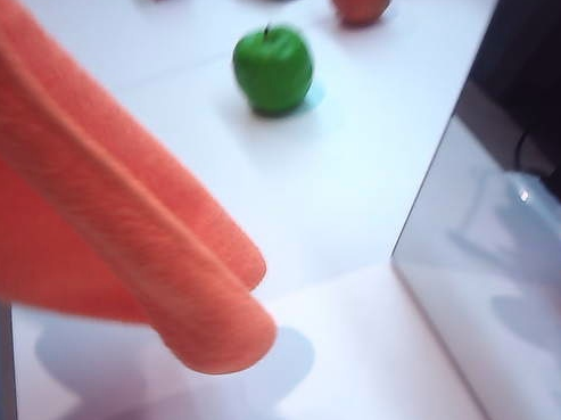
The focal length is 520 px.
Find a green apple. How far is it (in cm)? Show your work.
Position in the image: (271, 58)
Endpoints: (238, 83), (310, 56)
Size in the image = √((310 − 238)² + (83 − 56)²) = 77 px
Real size ≈ 7.3 cm
Depth = focal length × real size / size in the image = 520 × 7.3 / 77 = 49.3 cm
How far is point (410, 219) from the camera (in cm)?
34.1
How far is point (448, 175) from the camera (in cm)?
29.0
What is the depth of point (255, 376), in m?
0.342
